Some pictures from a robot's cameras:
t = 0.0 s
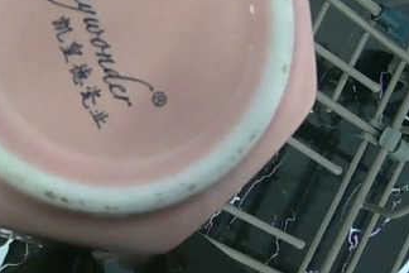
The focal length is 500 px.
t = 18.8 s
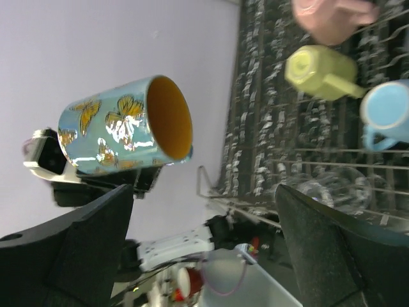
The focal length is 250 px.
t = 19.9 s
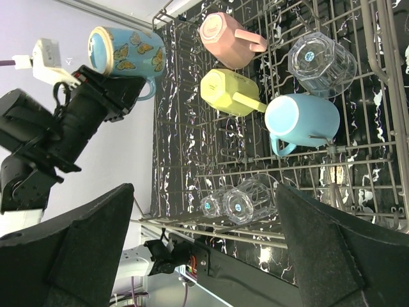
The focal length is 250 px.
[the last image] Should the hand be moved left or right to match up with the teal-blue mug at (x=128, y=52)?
Going by the photo, left.

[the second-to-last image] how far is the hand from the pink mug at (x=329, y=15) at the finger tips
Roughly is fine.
It measures 41 centimeters.

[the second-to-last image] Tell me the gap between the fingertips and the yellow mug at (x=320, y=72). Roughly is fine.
It's 35 centimeters.

